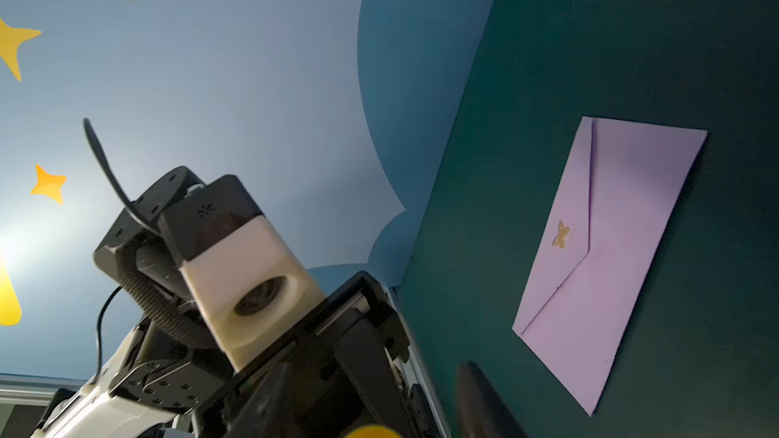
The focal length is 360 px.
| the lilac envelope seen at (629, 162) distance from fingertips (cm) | 31 |
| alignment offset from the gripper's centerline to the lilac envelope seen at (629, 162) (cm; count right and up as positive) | (22, -3) |
